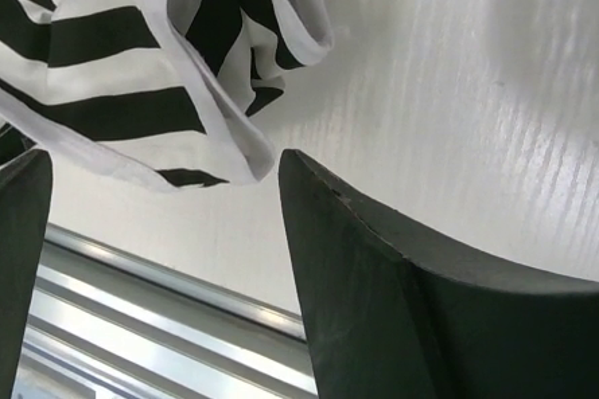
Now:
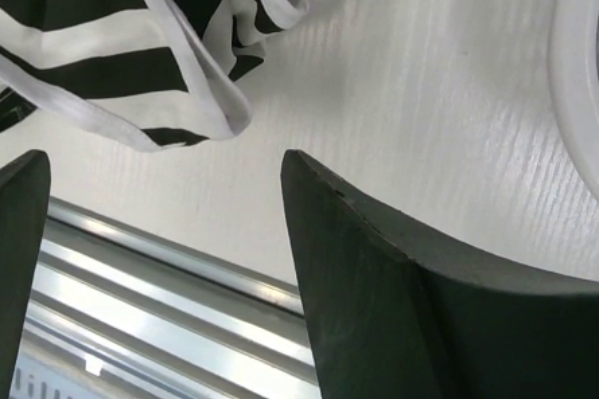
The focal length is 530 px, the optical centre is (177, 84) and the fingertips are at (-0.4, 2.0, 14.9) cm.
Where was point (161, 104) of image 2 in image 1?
[176, 144]
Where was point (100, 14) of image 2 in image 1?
[109, 52]
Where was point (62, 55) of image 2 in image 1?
[69, 92]
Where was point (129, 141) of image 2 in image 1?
[143, 182]
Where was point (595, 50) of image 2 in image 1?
out of view
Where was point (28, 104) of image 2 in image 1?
[33, 141]
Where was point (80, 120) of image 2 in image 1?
[89, 162]
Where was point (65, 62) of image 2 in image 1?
[72, 99]
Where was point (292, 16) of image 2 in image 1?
[317, 53]
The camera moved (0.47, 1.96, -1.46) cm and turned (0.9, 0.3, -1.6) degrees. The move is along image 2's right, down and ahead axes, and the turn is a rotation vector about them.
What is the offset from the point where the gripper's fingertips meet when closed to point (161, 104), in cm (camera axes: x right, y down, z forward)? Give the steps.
In image 1: (176, 144)
Lens distortion: small
Without the rotation = (176, 144) rotated by (-0.9, -0.3, 1.6) degrees = (171, 152)
Shift in y = 152 - 104 = 48 px
Pixels from centre = 152 - 84 = 68 px
Depth = (focal length * move down - pixels from centre * move ahead) / shift = (530 * 1.96 - 68 * (-1.46)) / 48 = (1038.8 - (-99.28)) / 48 = 1138.08 / 48 = 23.7 cm
Right of the camera = (x - centre x) * depth / focal length = (161 - 177) * 23.7 / 530 = -0.7 cm
Down from the camera = (y - centre y) * depth / focal length = (104 - 84) * 23.7 / 530 = 0.9 cm
Offset = (right, down, depth) - fingertips = (-0.7, 0.9, 23.7) - (-0.4, 2.0, 14.9) = (-0.3, -1.1, 8.8) cm
Between the fingers? no
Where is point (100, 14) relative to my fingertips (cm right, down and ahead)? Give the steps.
In image 1: (109, 52)
Lens distortion: small
Without the rotation = (109, 52) rotated by (-0.9, -0.3, 1.6) degrees = (107, 58)
Shift in y = 58 - 14 = 44 px
Pixels from centre = 58 - 84 = -26 px
Depth = (focal length * move down - pixels from centre * move ahead) / shift = (530 * 1.96 - (-26) * (-1.46)) / 44 = (1038.8 - 37.96) / 44 = 1000.84 / 44 = 22.7 cm
Right of the camera = (x - centre x) * depth / focal length = (100 - 177) * 22.7 / 530 = -3.3 cm
Down from the camera = (y - centre y) * depth / focal length = (14 - 84) * 22.7 / 530 = -3.0 cm
Offset = (right, down, depth) - fingertips = (-3.3, -3.0, 22.7) - (-0.4, 2.0, 14.9) = (-2.9, -5.0, 7.8) cm
Between the fingers? no
